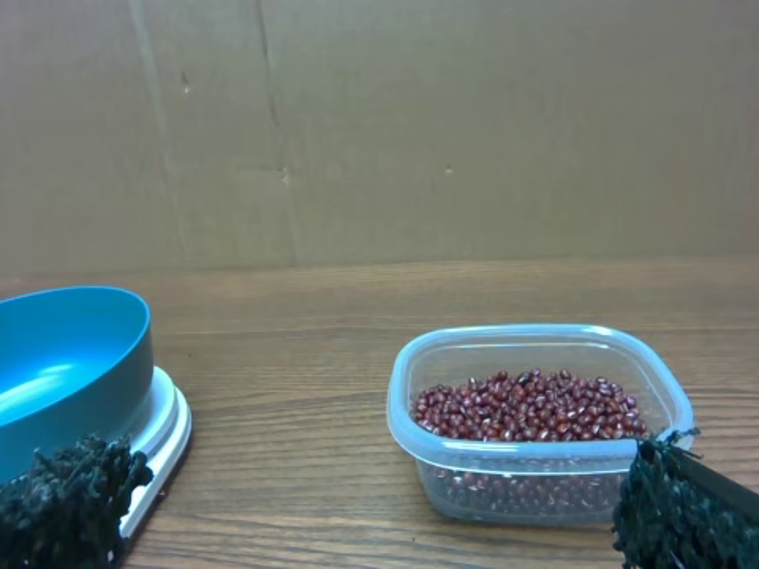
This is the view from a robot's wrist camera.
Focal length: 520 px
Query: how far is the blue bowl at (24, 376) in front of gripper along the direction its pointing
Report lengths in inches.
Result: 9.4in or so.
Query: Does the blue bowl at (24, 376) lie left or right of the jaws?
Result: Left, that's it.
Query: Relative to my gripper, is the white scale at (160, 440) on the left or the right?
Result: Left, judging by the image.
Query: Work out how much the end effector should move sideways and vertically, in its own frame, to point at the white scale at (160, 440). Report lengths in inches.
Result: Move the gripper 5.8in to the left and 6.4in down.
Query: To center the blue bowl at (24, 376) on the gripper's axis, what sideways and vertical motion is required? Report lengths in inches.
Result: In the gripper's own frame, pointing the fingers straight at the blue bowl at (24, 376) calls for a shift of 10.5in to the left and 5.8in down.
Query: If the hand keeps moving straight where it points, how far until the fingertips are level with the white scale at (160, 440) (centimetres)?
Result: Close to 19.0cm.
